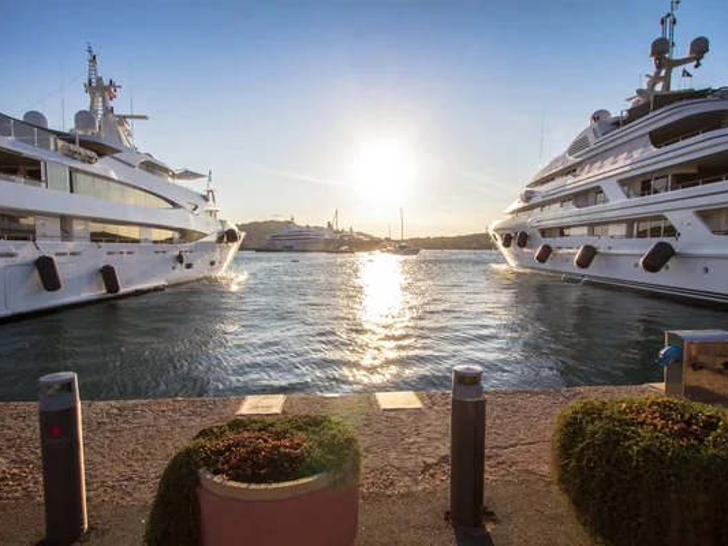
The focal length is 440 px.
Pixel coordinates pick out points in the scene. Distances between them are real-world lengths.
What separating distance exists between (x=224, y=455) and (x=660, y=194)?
2391 cm

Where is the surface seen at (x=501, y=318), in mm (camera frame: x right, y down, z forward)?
(5404, 1801, 17327)

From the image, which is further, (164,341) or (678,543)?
(164,341)

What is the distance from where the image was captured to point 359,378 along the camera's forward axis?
958 cm

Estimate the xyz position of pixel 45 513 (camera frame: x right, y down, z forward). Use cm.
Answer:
(-207, 157, 284)

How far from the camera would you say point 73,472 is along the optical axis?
2.81 m

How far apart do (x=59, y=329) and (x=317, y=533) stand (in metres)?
15.9

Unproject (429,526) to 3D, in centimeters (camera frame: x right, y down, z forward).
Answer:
(44, 170, 295)

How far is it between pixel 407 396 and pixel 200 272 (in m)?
29.1

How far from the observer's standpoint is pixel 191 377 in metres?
9.55

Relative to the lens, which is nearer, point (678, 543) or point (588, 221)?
point (678, 543)

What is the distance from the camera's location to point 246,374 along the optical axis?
32.2 ft

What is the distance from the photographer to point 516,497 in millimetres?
3286

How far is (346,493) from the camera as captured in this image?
7.79ft

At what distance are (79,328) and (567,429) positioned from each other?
16385mm

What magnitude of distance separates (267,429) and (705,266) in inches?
844

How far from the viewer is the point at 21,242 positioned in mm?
15939

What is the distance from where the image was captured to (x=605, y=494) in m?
2.29

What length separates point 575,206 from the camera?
99.3ft

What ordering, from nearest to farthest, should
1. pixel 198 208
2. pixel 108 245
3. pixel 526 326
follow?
pixel 526 326 → pixel 108 245 → pixel 198 208

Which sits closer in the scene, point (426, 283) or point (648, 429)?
point (648, 429)

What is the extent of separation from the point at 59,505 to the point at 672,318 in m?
19.0

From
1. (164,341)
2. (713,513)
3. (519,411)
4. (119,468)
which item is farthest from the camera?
(164,341)
